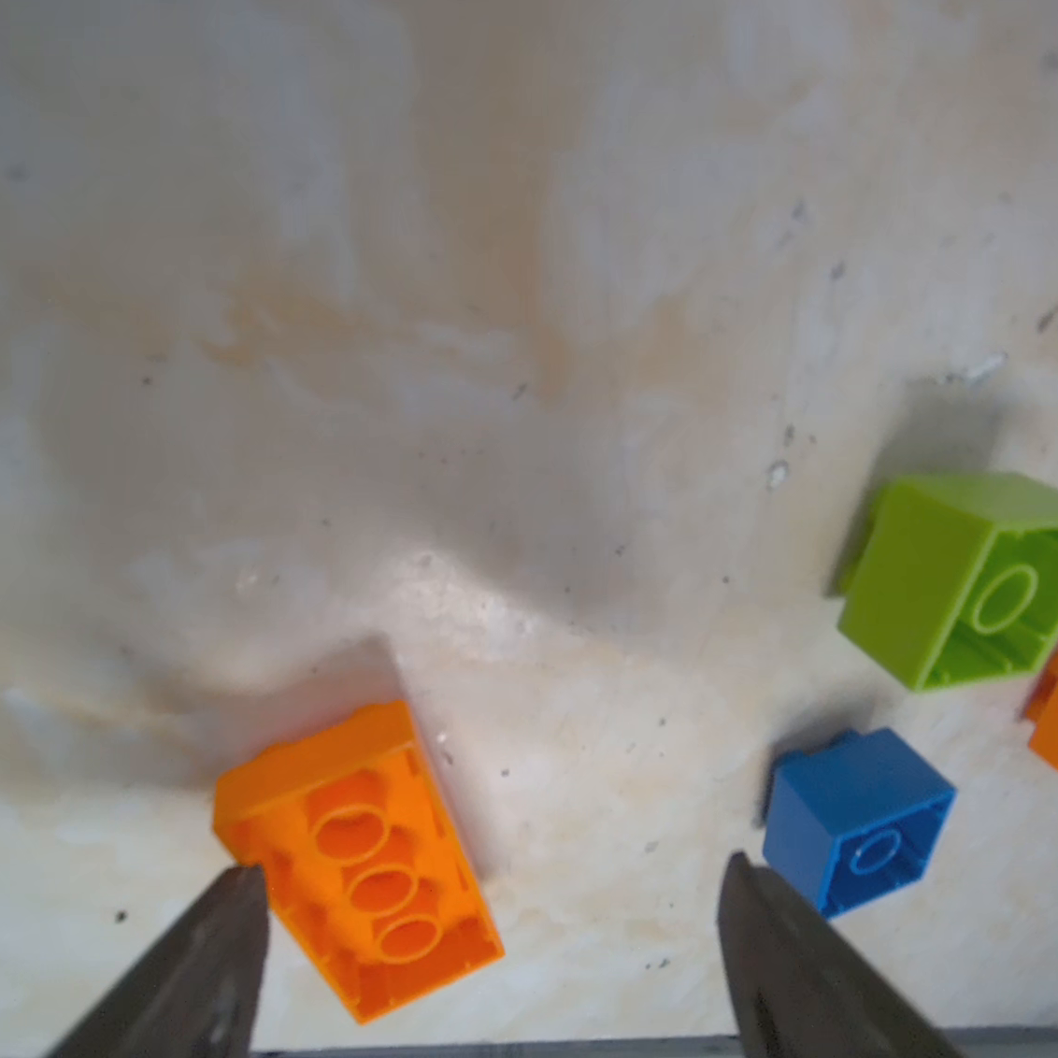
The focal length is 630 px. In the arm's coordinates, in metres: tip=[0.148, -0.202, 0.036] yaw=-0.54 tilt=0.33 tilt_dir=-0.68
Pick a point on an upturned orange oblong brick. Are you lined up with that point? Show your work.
Upturned orange oblong brick: pixel (357, 860)
Spot straight below the gripper: (452, 801)
Offset right in the picture ≈ -0.017 m
Offset up in the picture ≈ -0.003 m
Picture right, in the arm's axes = (cos(yaw), sin(yaw)) = (cos(-0.54), sin(-0.54)) = (0.858, -0.514)
Picture up, in the arm's axes = (-sin(yaw), cos(yaw)) = (0.514, 0.858)
Move = offset right · picture right + offset up · picture up = -0.017 · (0.858, -0.514) + (-0.003) · (0.514, 0.858) = (-0.016, 0.006) m
Goal = tip + move = (0.148, -0.202) + (-0.016, 0.006) = (0.132, -0.196) m
Distance to move = √((-0.016)² + 0.006²) = 0.017 m
Lined up (within 0.02 m)? 0.017 < 0.02, so yes
